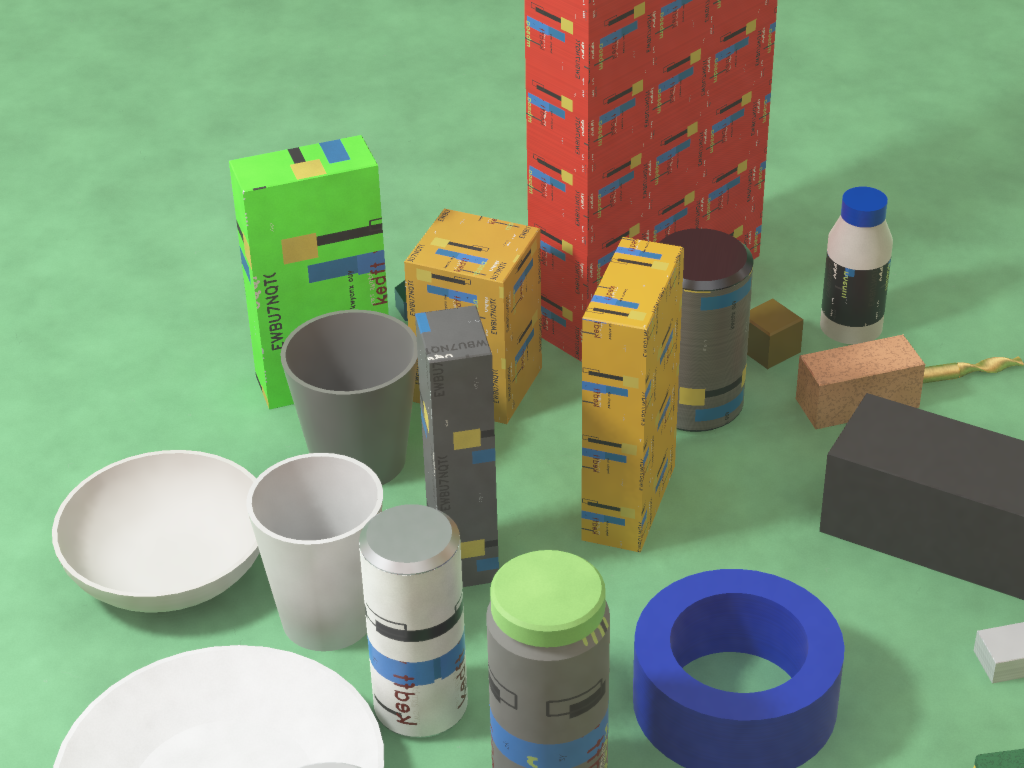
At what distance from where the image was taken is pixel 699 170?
1.371 meters

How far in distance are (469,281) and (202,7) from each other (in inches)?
25.14

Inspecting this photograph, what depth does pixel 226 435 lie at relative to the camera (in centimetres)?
133.0

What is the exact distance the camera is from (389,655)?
1081 mm

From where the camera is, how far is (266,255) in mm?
1274

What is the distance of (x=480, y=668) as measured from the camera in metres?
1.163

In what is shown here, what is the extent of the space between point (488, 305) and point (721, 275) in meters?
0.148

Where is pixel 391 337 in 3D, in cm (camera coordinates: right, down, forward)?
(-7.7, -3.0, 128.3)

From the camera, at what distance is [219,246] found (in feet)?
4.924

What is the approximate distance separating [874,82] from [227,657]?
808mm

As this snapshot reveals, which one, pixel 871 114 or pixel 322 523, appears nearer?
pixel 322 523

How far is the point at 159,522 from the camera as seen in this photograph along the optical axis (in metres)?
1.257

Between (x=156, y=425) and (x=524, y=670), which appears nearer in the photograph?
(x=524, y=670)

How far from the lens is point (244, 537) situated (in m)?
1.234

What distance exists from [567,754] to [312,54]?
0.859 meters

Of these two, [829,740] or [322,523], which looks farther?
[322,523]

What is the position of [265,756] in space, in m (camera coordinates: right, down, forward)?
(-0.136, 0.205, 1.109)
